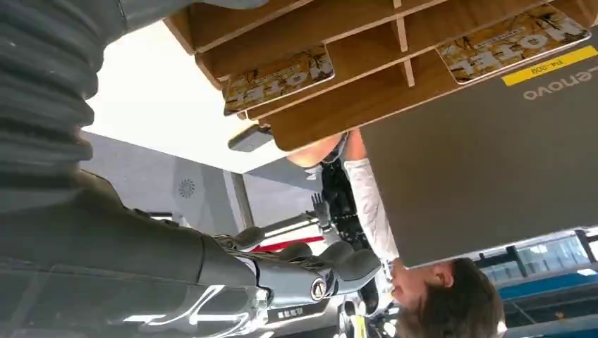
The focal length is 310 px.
Prompt: Distance from the surface at (578, 209) to the surface at (411, 41)? Report lengths in m. Answer in JSON.
Response: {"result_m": 0.185}

Prompt: What's the depth of the surface at (412, 100) in this frame? Report lengths in m. Answer in JSON.
Response: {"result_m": 0.189}

Prompt: At what distance from the camera does the surface at (422, 83) appear? Report lengths in m. Answer in JSON.
Response: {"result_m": 0.189}

Prompt: Quick one: the surface at (453, 108) or the surface at (330, 220), which is farther out from the camera? Answer in JSON.
Response: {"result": "surface at (330, 220)"}

